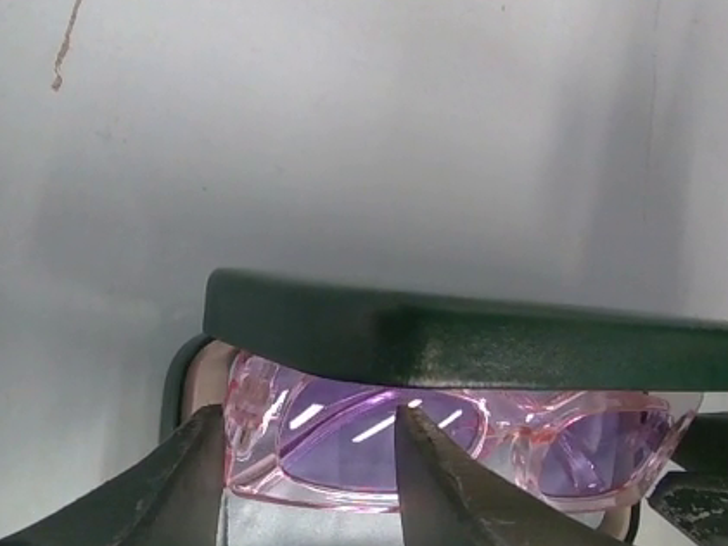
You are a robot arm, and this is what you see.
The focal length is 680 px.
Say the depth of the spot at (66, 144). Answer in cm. 14.8
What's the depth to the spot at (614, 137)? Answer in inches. 10.0
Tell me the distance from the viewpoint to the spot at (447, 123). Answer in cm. 21.0
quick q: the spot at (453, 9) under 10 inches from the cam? yes
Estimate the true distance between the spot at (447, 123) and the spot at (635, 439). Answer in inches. 4.4
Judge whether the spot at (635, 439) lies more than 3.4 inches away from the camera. yes
